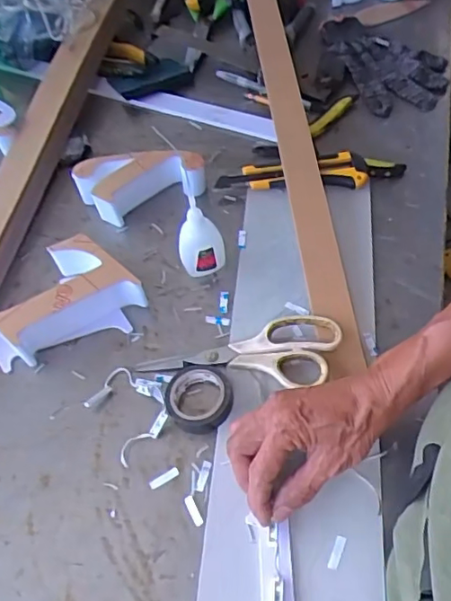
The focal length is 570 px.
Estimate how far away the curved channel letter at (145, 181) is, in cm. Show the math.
Opposite edges: (78, 192), (205, 178)
Physical size ~ 14.1 cm
Size in the image = sqrt((205 - 78)**2 + (192 - 178)**2) = 128 px
Distance from the camera = focal length * physical size / size in the image = 570 * 14.1 / 128 = 62.8 cm
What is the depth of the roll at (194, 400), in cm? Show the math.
Opposite edges: (164, 399), (233, 399)
Physical size ~ 6.1 cm
Size in the image = 233 - 164 = 69 px
Distance from the camera = focal length * physical size / size in the image = 570 * 6.1 / 69 = 50.4 cm
